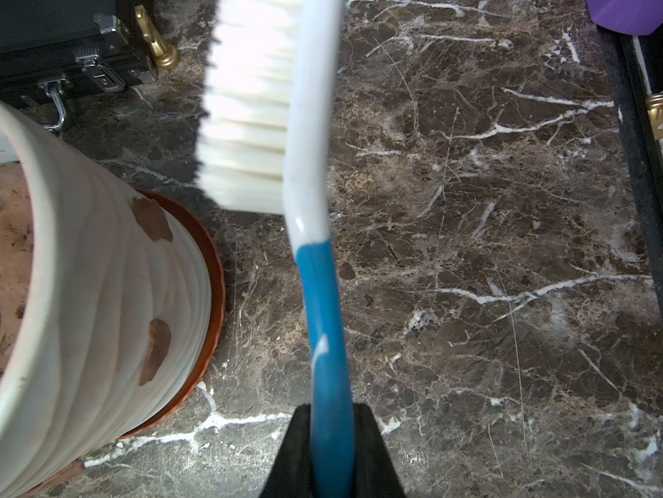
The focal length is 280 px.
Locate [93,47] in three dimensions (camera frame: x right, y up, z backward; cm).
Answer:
(-23.6, 18.5, -27.7)

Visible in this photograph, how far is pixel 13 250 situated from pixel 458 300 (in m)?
0.33

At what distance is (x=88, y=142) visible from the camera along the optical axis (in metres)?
0.32

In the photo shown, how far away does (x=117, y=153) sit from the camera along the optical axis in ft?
1.03

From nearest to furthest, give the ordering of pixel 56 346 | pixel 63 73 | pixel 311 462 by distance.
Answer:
pixel 311 462 → pixel 56 346 → pixel 63 73

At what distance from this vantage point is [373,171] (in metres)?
0.30

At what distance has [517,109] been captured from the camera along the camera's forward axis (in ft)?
1.01

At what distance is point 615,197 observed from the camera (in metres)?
0.29

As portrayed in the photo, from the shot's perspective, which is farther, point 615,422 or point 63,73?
point 63,73

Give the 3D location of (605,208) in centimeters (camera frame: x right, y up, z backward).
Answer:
(27.6, 3.8, -28.5)

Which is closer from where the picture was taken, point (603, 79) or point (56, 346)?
point (56, 346)

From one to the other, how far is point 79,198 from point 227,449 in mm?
229

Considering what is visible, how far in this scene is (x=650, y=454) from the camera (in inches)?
9.41

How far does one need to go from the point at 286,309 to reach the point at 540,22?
1.359ft

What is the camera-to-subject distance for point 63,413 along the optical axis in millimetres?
112

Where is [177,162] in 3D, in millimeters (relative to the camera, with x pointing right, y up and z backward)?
(-171, 88, -308)

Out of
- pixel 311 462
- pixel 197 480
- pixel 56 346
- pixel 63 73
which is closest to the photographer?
pixel 311 462

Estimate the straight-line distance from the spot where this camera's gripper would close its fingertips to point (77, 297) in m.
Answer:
0.11

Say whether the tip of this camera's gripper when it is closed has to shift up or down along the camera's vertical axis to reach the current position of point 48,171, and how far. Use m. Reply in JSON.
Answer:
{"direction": "up", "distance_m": 0.083}

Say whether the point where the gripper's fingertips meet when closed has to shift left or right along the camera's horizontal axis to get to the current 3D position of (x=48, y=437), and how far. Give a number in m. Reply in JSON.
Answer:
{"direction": "left", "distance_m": 0.113}

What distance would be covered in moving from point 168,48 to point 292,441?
401 millimetres

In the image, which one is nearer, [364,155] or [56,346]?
[56,346]

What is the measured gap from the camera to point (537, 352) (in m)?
0.26

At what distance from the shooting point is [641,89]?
0.31 meters

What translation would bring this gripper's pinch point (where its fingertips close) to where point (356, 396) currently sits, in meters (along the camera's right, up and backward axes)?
(0.023, -0.074, -0.161)

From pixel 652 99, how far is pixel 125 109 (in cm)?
58.4

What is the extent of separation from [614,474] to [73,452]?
0.39 metres
